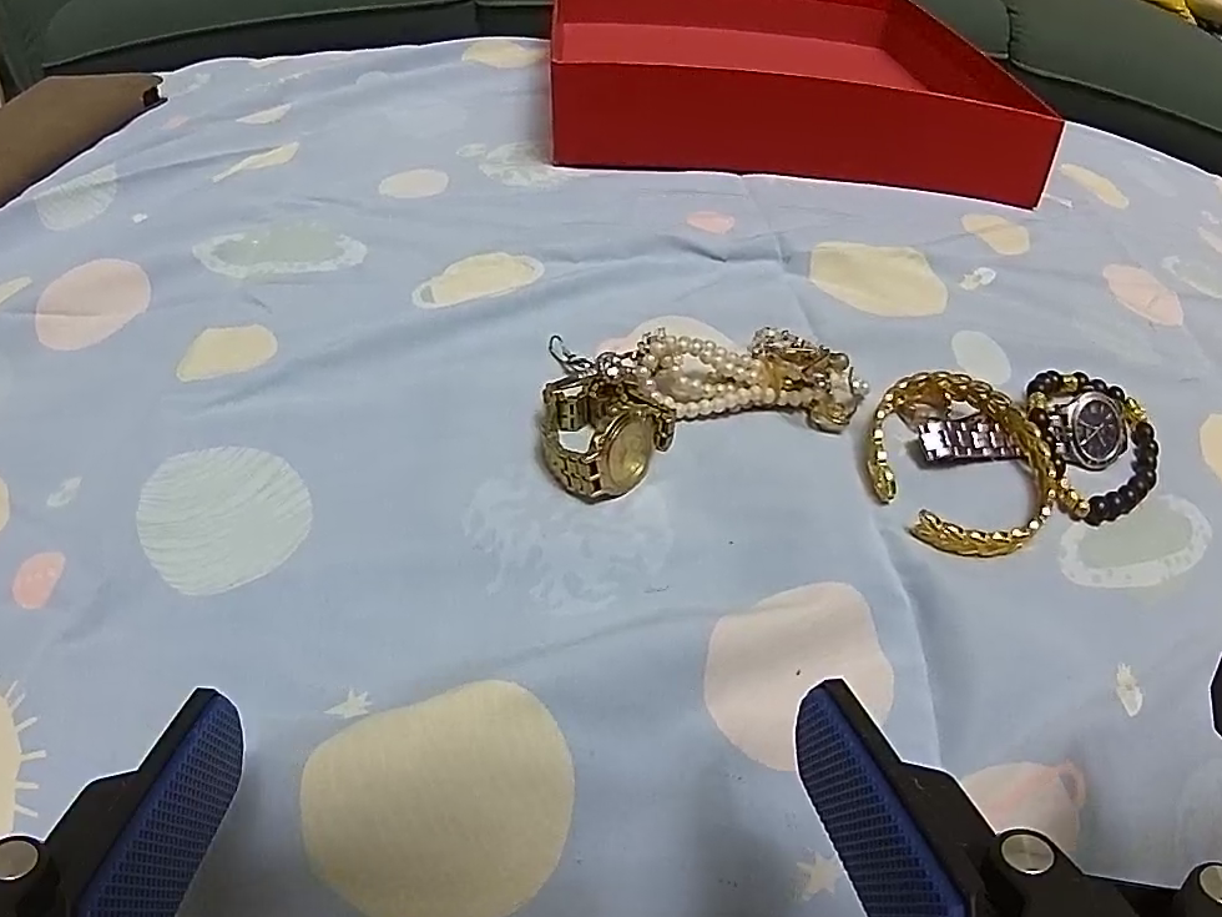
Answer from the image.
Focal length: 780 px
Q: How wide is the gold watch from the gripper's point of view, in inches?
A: roughly 1.3 in
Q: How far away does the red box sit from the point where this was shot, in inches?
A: roughly 10.7 in
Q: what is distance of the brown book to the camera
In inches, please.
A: roughly 15.6 in
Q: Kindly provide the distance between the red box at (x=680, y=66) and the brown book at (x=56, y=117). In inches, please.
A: roughly 15.6 in
